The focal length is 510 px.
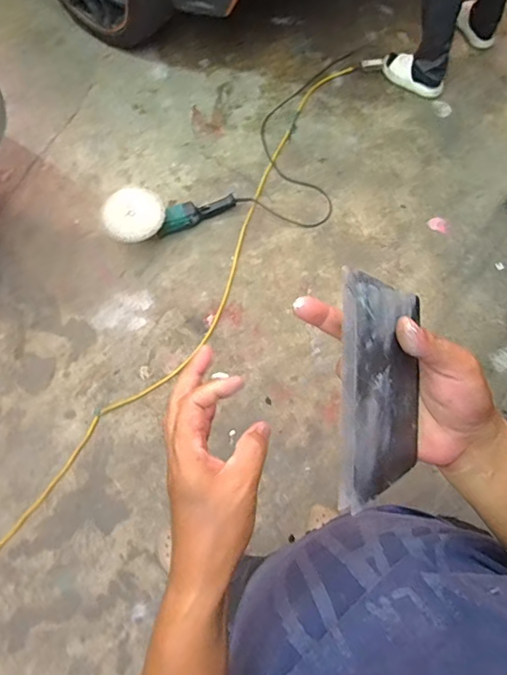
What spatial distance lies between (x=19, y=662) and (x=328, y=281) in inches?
57.87

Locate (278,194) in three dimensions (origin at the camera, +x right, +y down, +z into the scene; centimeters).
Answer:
(9.6, -54.8, 195.1)

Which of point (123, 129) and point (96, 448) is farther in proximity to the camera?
point (123, 129)

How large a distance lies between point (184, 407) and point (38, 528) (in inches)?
53.98

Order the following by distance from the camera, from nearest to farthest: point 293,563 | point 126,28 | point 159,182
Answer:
point 293,563 → point 159,182 → point 126,28

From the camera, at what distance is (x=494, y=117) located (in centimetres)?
204.2

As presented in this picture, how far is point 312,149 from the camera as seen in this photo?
2037 mm

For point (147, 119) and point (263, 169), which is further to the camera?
point (147, 119)

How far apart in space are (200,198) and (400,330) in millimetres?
1765

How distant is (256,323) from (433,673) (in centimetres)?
148.5

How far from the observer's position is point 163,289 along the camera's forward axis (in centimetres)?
182.0

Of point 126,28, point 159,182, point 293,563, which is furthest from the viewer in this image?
point 126,28

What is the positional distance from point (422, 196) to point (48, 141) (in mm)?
1582

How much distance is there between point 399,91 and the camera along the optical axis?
6.959ft

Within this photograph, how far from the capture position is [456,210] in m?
1.90

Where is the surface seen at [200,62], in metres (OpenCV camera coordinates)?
(-0.235, -1.212, 2.237)

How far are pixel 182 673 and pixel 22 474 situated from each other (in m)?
1.39

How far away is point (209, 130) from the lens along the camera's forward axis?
209.4 cm

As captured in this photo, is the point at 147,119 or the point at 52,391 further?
the point at 147,119

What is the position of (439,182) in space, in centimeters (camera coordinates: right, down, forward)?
(72.0, -60.2, 197.0)

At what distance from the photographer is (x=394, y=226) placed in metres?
1.87

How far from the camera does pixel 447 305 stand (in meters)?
1.77

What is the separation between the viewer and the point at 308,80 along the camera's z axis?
7.390 ft
